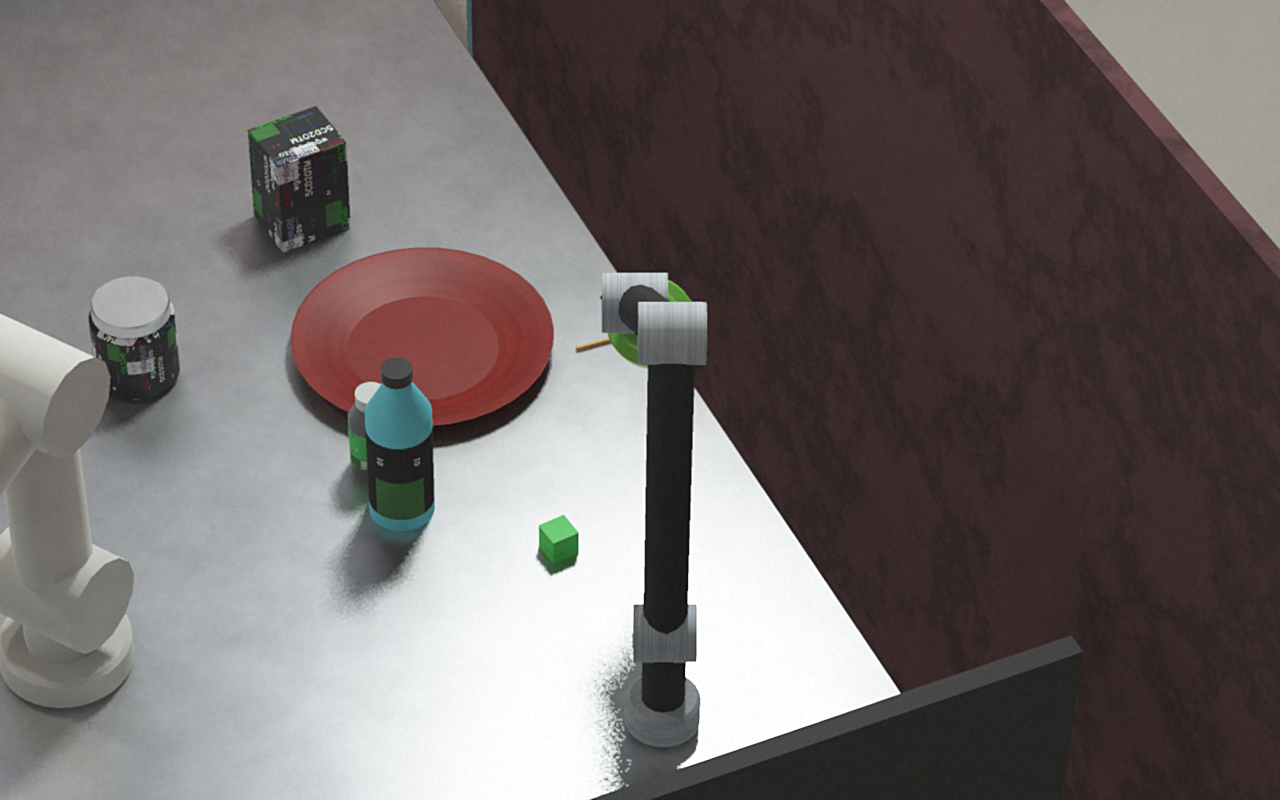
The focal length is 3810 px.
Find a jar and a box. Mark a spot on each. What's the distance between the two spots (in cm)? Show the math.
Jar: at (135, 337), depth ≈ 373.0 cm
Box: at (299, 178), depth ≈ 389.9 cm
Gap across the image ≈ 22.0 cm
Depth gap = 389.9 − 373.0 = 16.9 cm
Distance = √(gap across the image² + depth gap²) = √(22.0² + 16.9²) = 27.7 cm
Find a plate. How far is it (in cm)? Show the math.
Pixel: (429, 322)
Edge pixels: (296, 314), (550, 353)
Size in pixels = √((550 − 296)² + (353 − 314)²) = 257 px
True size ≈ 26.3 cm
Distance = focal length × true size ÷ size in pixels = 3810 × 26.3 ÷ 257 = 389.9 cm
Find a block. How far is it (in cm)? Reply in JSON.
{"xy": [558, 539], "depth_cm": 362.0}
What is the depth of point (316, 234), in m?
3.962
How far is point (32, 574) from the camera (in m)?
3.409
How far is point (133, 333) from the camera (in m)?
3.726
